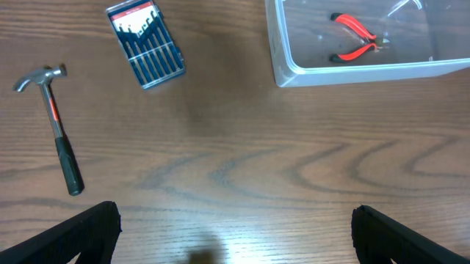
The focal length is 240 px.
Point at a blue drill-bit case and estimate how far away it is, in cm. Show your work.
Position in the image: (152, 52)
Edge pixels: (124, 51), (167, 30)
Span in pixels = √((167 − 124)² + (51 − 30)²) = 48 px
Actual span ≈ 7.0 cm
Depth = focal length × actual span / span in pixels = 240 × 7.0 / 48 = 35.0 cm
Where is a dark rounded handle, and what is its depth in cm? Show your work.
Position in the image: (74, 180)
Edge pixels: (61, 137), (78, 194)
Span in pixels = √((78 − 61)² + (194 − 137)²) = 59 px
Actual span ≈ 8.2 cm
Depth = focal length × actual span / span in pixels = 240 × 8.2 / 59 = 33.4 cm
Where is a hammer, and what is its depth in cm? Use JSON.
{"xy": [41, 76], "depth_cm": 33.2}
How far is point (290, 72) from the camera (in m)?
0.290
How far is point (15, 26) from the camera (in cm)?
34.2
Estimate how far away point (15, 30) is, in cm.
34.1
